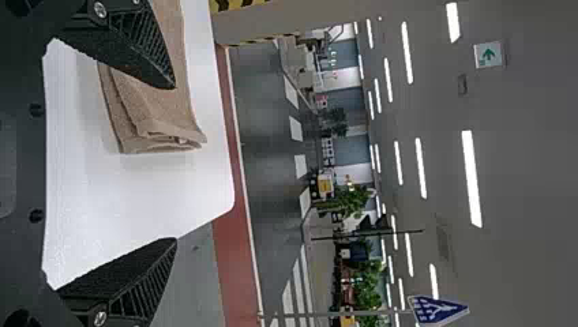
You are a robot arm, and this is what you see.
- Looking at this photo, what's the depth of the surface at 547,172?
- approximately 2.43 meters
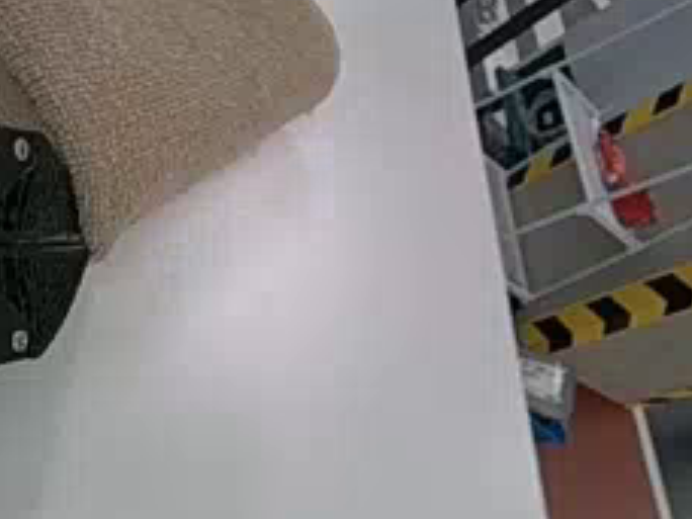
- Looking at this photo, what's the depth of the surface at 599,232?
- approximately 2.15 meters
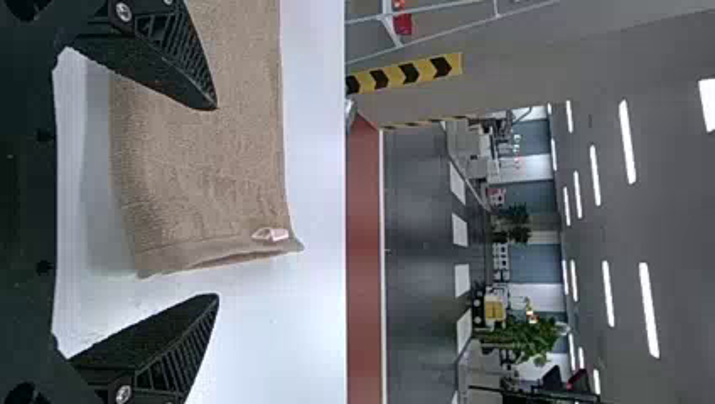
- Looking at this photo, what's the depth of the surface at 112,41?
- approximately 0.14 meters
